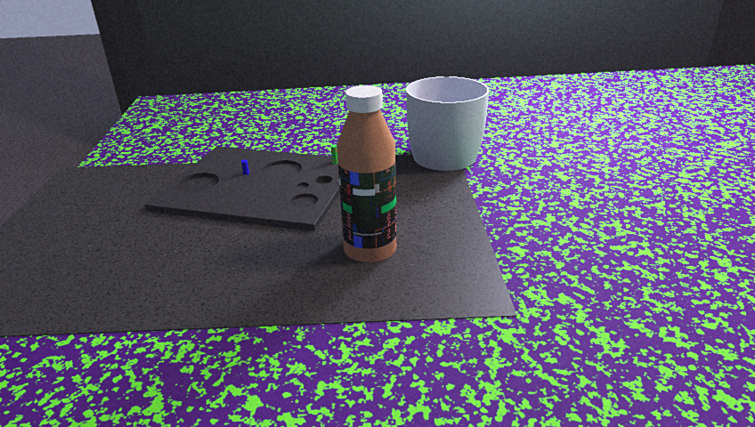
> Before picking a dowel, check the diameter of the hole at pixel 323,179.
20 mm.
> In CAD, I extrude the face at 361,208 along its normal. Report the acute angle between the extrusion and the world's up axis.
90°.
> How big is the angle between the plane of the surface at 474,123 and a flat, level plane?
88°.
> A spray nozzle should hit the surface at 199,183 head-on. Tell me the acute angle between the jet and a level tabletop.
90°.
